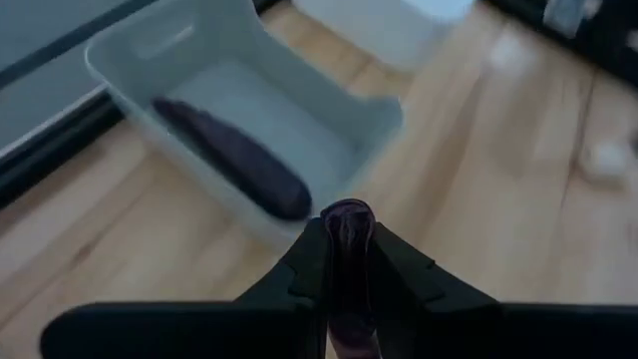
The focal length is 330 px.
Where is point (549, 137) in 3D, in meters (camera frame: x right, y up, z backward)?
(0.273, 0.049, -0.379)

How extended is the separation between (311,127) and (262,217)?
0.121 metres

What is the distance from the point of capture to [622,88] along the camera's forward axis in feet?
1.480

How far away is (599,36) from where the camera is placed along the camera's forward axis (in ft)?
1.436

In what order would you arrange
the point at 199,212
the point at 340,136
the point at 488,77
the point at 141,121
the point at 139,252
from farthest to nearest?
the point at 488,77 → the point at 340,136 → the point at 199,212 → the point at 139,252 → the point at 141,121

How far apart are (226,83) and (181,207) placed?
0.129 meters

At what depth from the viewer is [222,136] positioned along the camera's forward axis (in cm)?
25.5

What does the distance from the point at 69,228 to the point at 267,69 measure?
0.206 m

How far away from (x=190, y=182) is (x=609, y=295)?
395 millimetres

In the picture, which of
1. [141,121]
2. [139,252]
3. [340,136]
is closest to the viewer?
[141,121]

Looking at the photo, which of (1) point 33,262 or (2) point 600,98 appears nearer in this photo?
(1) point 33,262

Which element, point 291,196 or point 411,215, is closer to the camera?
point 291,196

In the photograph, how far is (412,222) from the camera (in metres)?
0.292

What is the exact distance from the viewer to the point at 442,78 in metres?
0.386

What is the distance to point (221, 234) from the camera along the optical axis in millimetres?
254

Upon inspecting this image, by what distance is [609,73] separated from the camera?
0.455 m

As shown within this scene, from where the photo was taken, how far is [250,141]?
0.257 metres

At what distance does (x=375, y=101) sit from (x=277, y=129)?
9.7cm

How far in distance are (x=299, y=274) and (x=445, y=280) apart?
3.1 cm

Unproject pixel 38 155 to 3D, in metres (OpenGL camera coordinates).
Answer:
(-0.206, 0.017, -0.239)

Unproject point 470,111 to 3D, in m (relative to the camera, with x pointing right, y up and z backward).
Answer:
(0.175, 0.078, -0.371)

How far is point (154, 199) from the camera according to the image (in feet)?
0.838

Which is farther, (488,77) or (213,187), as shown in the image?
(488,77)
